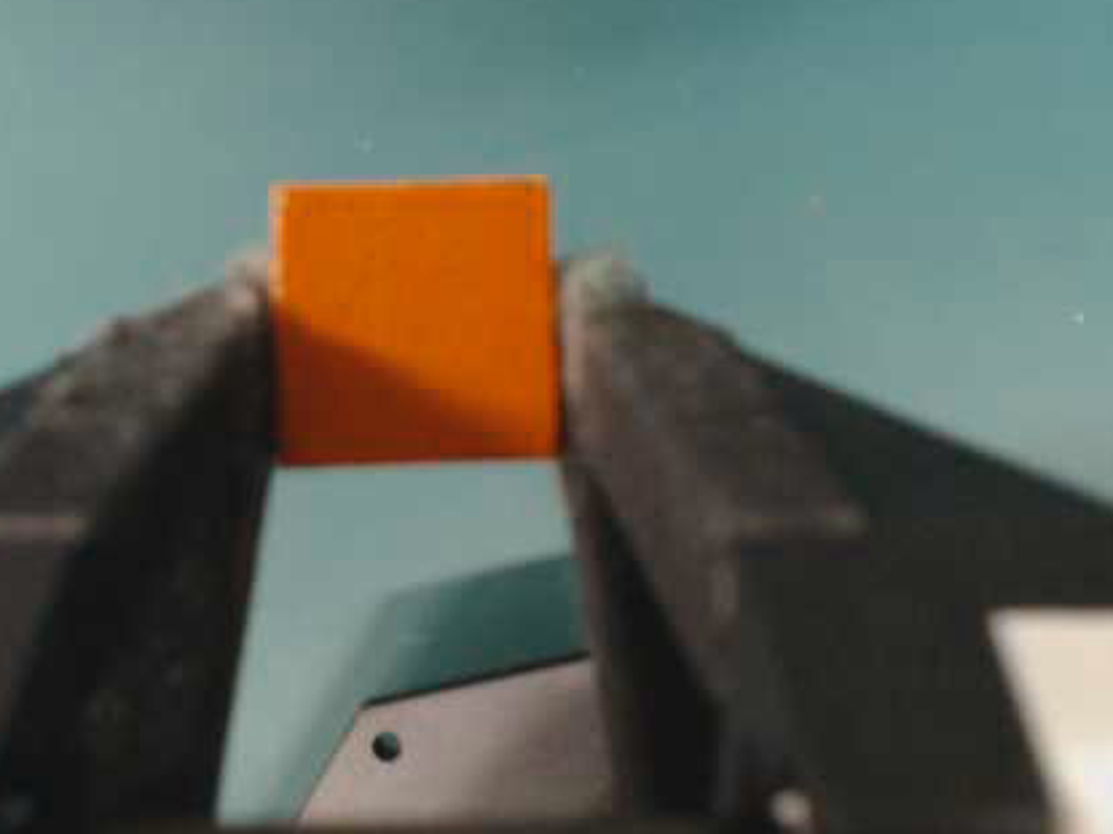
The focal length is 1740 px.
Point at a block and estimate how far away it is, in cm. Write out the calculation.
Location: (417, 323)
Edge pixels: (411, 184), (420, 463)
Apparent span = √((420 − 411)² + (463 − 184)²) = 279 px
Real span ≈ 2.3 cm
Distance = focal length × real span / apparent span = 1740 × 2.3 / 279 = 14.3 cm
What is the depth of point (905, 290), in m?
0.302
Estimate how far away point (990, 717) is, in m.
0.075
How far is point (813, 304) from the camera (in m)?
0.304
